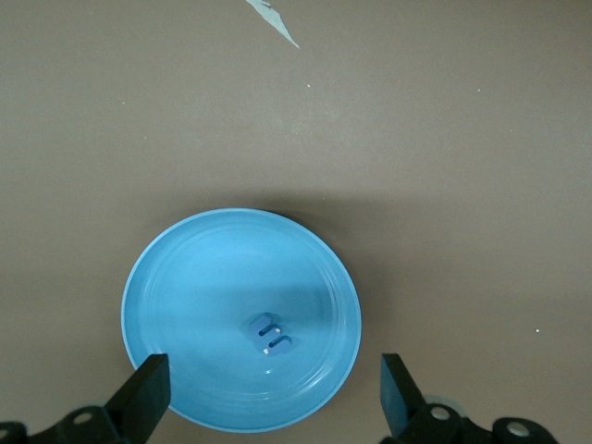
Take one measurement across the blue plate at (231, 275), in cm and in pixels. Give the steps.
Real size ≈ 19.6 cm
Edge pixels: (165, 231), (319, 407)
Size in pixels = √((319 - 165)² + (407 - 231)²) = 234 px
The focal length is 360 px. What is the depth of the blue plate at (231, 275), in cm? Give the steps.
Distance = focal length × real size / size in pixels = 360 × 19.6 / 234 = 30.2 cm
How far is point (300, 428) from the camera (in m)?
0.34
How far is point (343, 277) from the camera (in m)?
0.29
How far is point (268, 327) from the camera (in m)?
0.32
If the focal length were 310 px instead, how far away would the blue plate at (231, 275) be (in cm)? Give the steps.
Distance = focal length × real size / size in pixels = 310 × 19.6 / 234 = 26.0 cm
